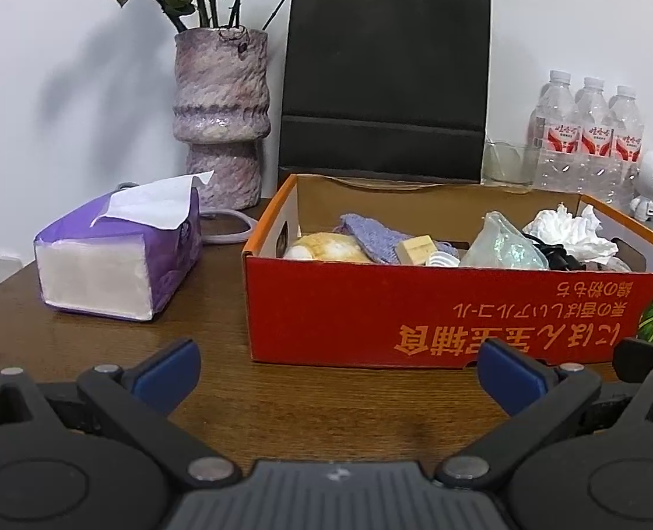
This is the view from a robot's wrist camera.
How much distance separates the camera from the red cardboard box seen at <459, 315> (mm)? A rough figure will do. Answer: The red cardboard box seen at <459, 315> sits about 242 mm away.
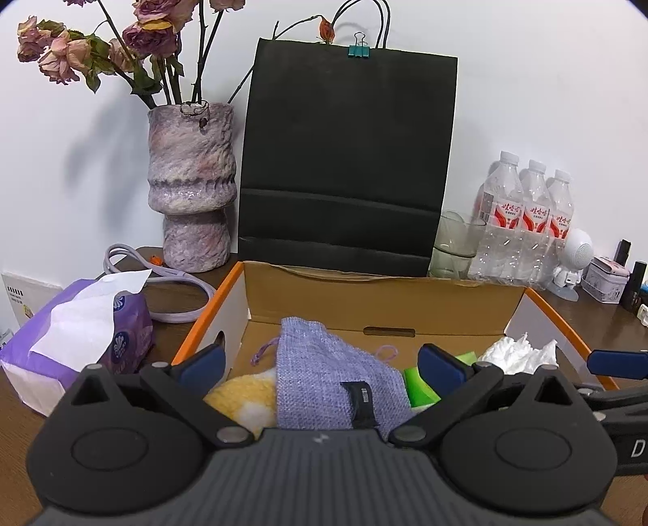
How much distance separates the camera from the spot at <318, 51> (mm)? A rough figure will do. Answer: The spot at <318, 51> sits about 302 mm away.
